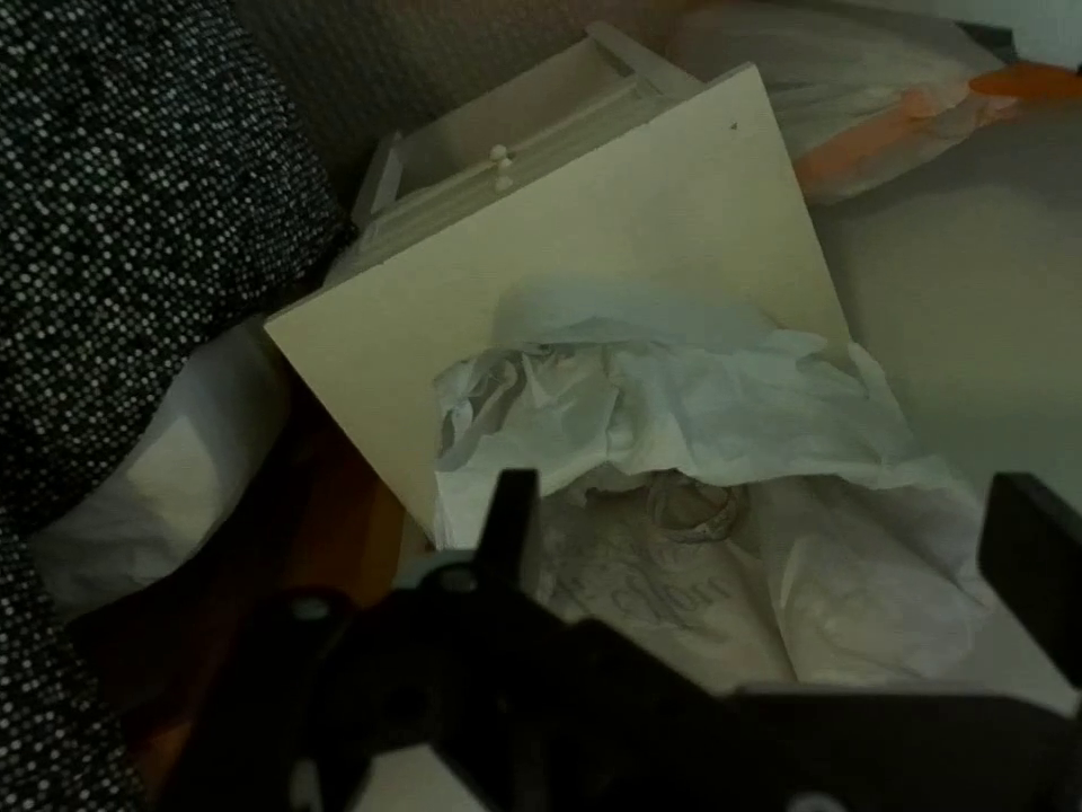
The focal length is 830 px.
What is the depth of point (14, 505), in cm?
56.4
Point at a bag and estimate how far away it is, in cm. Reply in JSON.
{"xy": [759, 526], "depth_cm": 53.7}
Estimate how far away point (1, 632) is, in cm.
46.8
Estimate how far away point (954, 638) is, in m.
0.438
